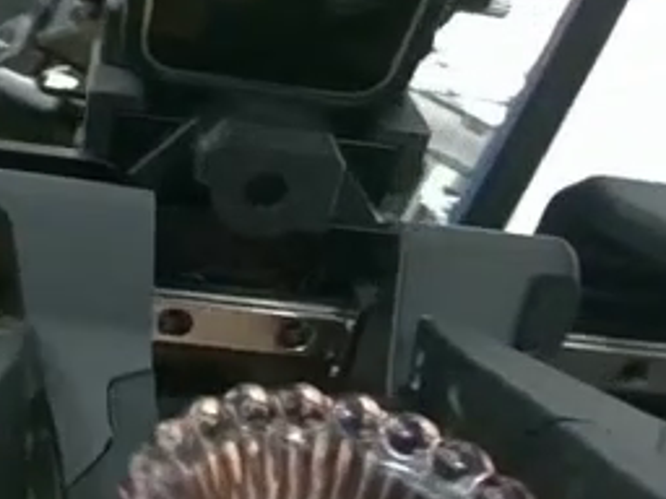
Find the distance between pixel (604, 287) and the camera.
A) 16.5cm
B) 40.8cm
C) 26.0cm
A
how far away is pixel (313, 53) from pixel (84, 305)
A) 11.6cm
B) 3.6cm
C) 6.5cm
C
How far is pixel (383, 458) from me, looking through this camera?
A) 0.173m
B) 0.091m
B
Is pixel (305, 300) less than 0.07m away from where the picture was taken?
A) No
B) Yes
A
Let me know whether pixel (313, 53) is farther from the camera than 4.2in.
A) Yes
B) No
A
